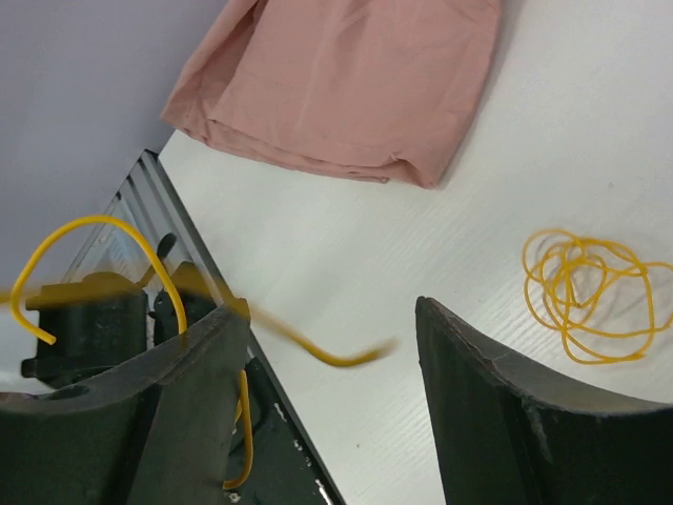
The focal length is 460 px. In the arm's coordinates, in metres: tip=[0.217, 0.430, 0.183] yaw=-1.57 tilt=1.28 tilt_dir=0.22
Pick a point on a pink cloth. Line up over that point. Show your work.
Pink cloth: at (328, 86)
Spot straight below the gripper: (494, 352)
Gap right in the image ≈ -0.116 m
Gap up in the image ≈ 0.237 m
Image right, in the arm's axes = (cos(yaw), sin(yaw)) = (cos(-1.57), sin(-1.57)) = (0.001, -1.000)
Image up, in the arm's axes = (-sin(yaw), cos(yaw)) = (1.000, 0.001)
Move = gap right × image right + gap up × image up = -0.116 × (0.001, -1.000) + 0.237 × (1.000, 0.001) = (0.237, 0.116) m
New position = tip + move = (0.217, 0.430) + (0.237, 0.116) = (0.454, 0.546) m
Length of the move = √(0.237² + 0.116²) = 0.264 m
Lined up already (within 0.02 m)? 0.264 ≥ 0.02, so no
